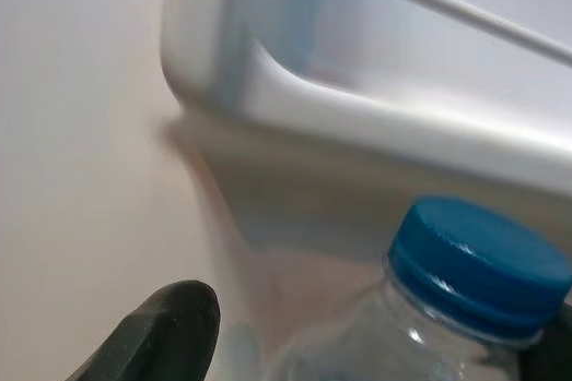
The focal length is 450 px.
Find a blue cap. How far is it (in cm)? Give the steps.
Location: (480, 260)
Opposite edges: (401, 225), (556, 309)
Size in pixels = sqrt((556 - 401)^2 + (309 - 225)^2) = 176 px
True size ≈ 2.6 cm
Depth = focal length * true size / size in pixels = 450 * 2.6 / 176 = 6.6 cm
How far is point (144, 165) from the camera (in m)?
0.120
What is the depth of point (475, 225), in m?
0.074
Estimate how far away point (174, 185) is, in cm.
12.2
